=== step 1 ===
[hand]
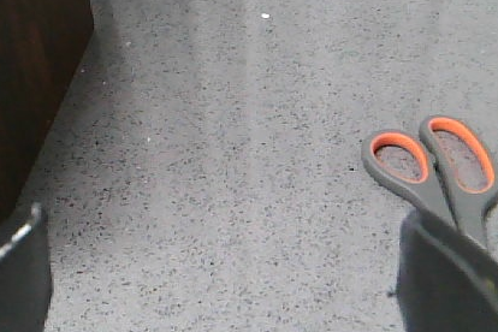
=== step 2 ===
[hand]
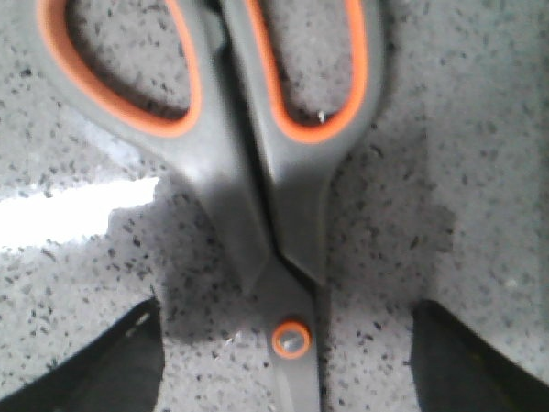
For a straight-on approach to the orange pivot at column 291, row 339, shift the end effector 0.1 centimeters left and 0.5 centimeters down.
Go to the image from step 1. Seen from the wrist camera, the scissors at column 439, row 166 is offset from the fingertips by 12.9 centimeters right.
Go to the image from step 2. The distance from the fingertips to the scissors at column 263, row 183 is 4.0 centimeters.
